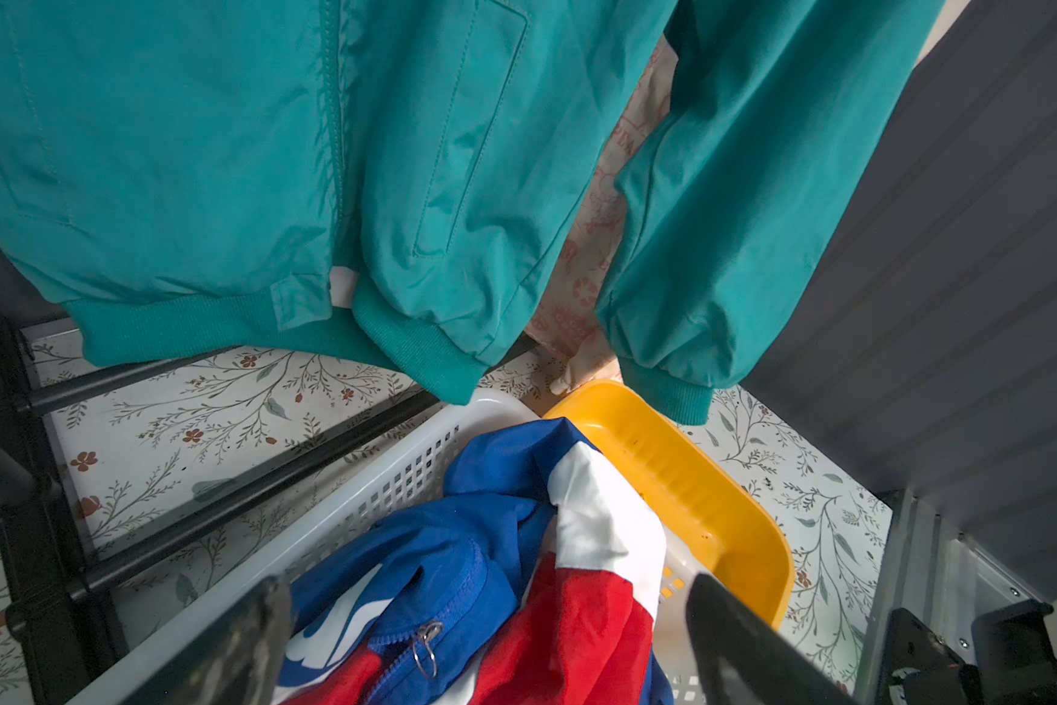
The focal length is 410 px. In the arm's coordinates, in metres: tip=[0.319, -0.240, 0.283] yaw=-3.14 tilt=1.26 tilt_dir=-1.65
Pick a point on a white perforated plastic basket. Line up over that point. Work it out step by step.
White perforated plastic basket: at (401, 478)
Going straight down, the gripper lands at: (408, 697)
Error right in the image ≈ -0.017 m
Error up in the image ≈ 0.125 m
Image right, in the arm's axes = (cos(yaw), sin(yaw)) = (cos(-3.14), sin(-3.14)) = (-1.000, -0.002)
Image up, in the arm's axes = (-sin(yaw), cos(yaw)) = (0.002, -1.000)
Move = error right * image right + error up * image up = -0.017 * (-1.000, -0.002) + 0.125 * (0.002, -1.000) = (0.017, -0.125) m
Goal = tip + move = (0.319, -0.240) + (0.017, -0.125) = (0.336, -0.365) m
Distance to move = sqrt(0.017^2 + (-0.125)^2) = 0.126 m
Lined up already (within 0.02 m)? 0.126 >= 0.02, so no
